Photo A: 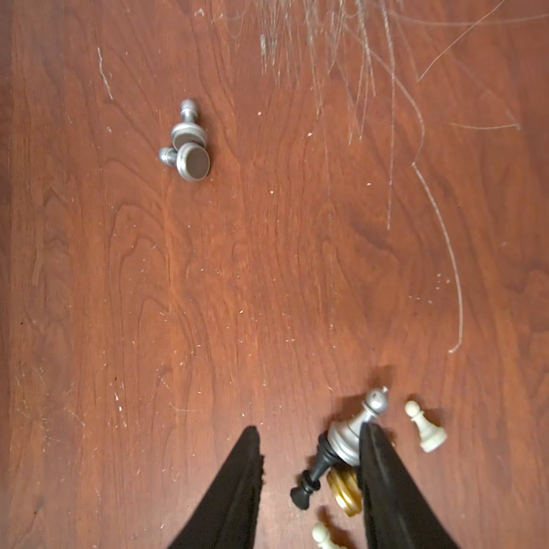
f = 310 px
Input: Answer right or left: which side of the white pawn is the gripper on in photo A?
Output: Left.
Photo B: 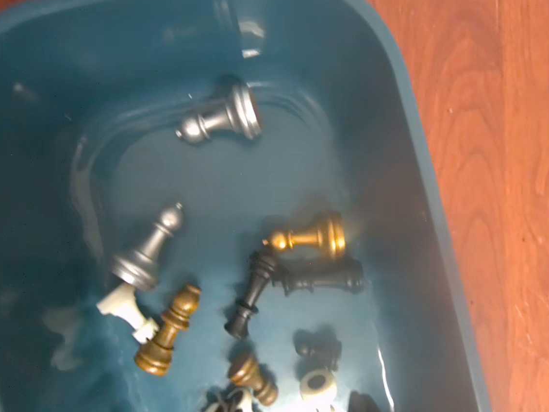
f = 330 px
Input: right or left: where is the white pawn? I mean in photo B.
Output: Left.
